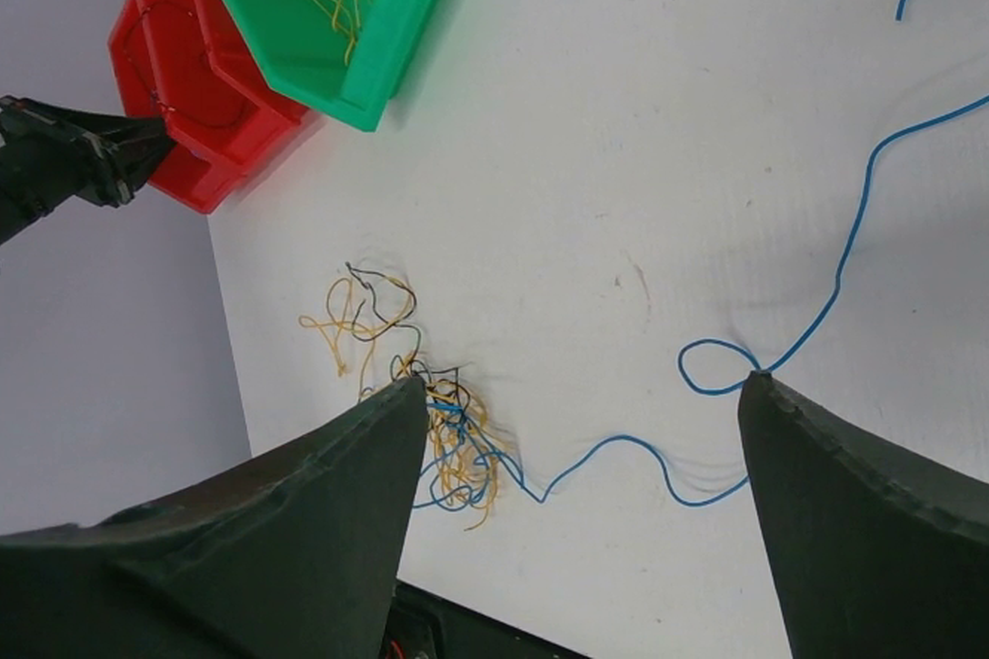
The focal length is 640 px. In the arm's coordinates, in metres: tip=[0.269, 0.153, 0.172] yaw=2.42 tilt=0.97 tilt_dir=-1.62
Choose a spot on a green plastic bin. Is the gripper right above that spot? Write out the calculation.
Green plastic bin: at (296, 45)
Where the gripper would land: (845, 299)
Offset right in the picture ≈ -0.351 m
Offset up in the picture ≈ 0.143 m
Picture right, in the arm's axes = (cos(yaw), sin(yaw)) = (cos(2.42), sin(2.42)) = (-0.751, 0.661)
Picture up, in the arm's axes = (-sin(yaw), cos(yaw)) = (-0.661, -0.751)
Move = offset right × picture right + offset up × picture up = -0.351 × (-0.751, 0.661) + 0.143 × (-0.661, -0.751) = (0.169, -0.339) m
Goal = tip + move = (0.269, 0.153) + (0.169, -0.339) = (0.438, -0.186) m
Length of the move = √(0.169² + (-0.339)²) = 0.379 m
Lined up (within 0.02 m)? 0.379 ≥ 0.02, so no
